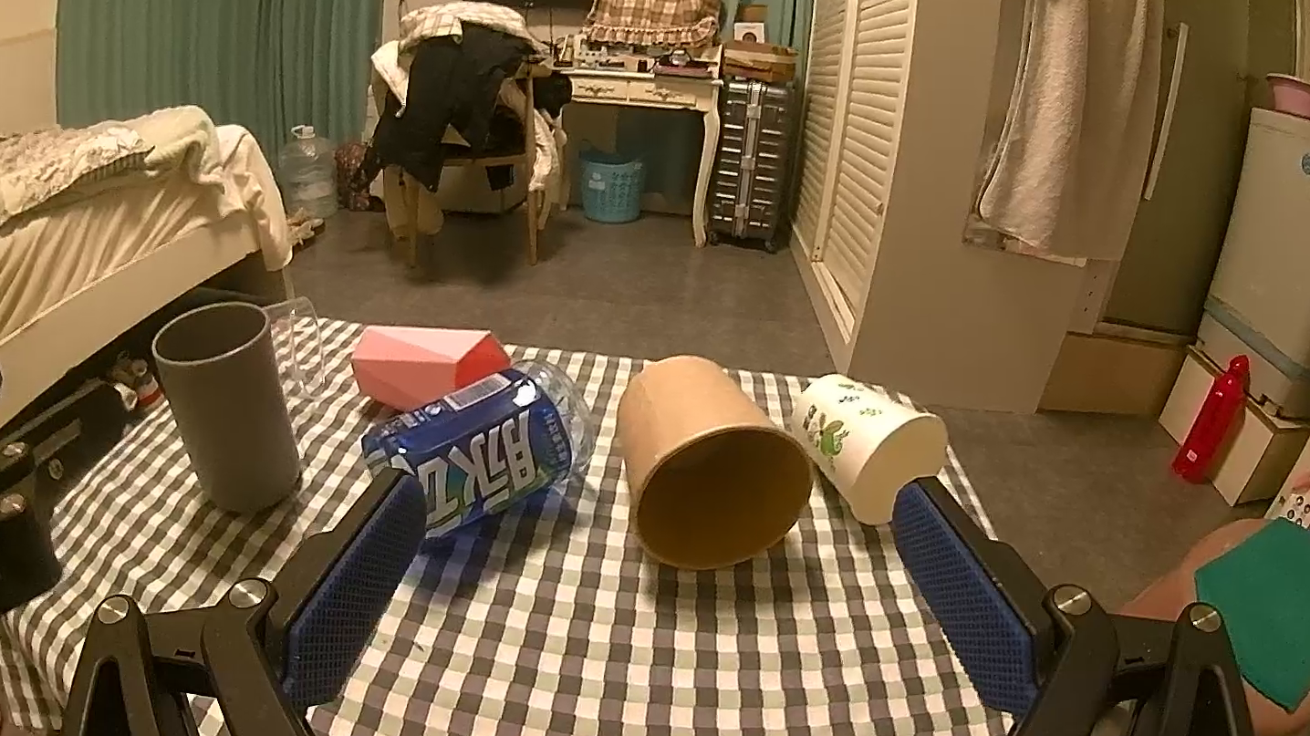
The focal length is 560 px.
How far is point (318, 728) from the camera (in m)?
0.144
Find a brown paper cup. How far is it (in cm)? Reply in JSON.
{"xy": [720, 481], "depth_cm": 30.3}
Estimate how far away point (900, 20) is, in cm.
122.9
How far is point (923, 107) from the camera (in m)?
1.045
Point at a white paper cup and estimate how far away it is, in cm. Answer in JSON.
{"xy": [872, 443], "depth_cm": 27.1}
